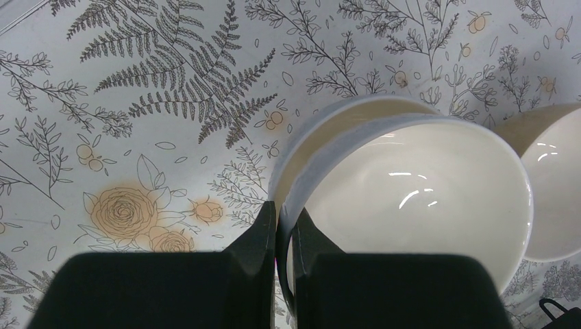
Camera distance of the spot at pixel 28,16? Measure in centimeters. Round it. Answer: 16 cm
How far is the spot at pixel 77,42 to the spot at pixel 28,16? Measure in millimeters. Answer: 24 mm
